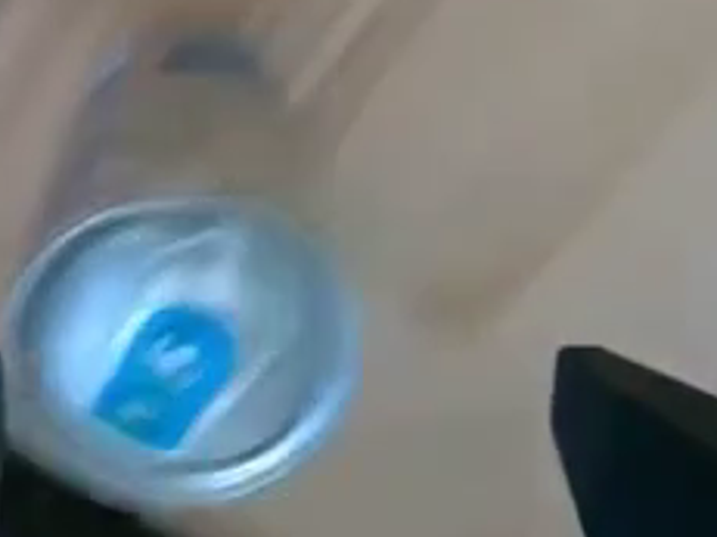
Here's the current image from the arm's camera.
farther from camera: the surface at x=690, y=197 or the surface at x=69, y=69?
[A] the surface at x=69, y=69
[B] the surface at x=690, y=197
B

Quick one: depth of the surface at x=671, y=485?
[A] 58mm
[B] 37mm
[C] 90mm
C

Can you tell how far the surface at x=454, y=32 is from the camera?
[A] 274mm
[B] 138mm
A

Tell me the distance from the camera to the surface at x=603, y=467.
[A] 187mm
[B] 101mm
B

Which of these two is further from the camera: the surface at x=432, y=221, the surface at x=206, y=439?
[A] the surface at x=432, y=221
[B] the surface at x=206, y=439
A

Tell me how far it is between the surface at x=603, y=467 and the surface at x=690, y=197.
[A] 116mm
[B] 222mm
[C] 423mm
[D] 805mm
B

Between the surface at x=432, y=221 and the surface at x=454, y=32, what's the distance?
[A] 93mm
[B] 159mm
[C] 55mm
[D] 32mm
C

